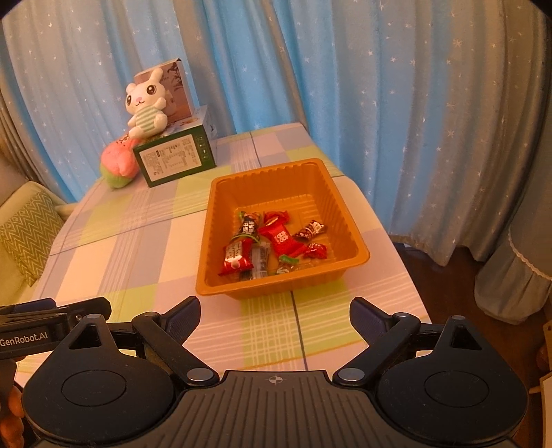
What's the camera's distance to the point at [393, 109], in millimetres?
The point at [393, 109] sits about 774 millimetres away.
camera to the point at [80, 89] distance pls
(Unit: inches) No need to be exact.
The depth is 30 inches.
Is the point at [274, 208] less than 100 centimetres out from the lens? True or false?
true
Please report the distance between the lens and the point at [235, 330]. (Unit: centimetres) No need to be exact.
That's 33 centimetres.
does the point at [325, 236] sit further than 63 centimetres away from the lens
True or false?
false
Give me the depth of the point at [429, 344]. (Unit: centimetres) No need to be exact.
Approximately 8 centimetres.
